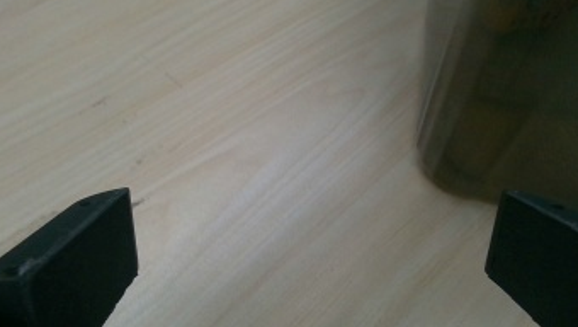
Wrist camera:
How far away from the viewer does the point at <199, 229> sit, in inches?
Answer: The z-distance from the camera to the point at <199, 229> is 6.9 in.
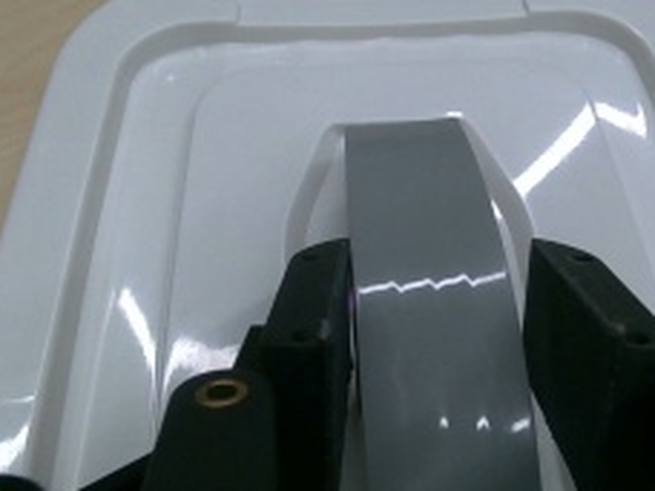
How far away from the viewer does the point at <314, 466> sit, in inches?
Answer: The z-distance from the camera to the point at <314, 466> is 2.9 in.
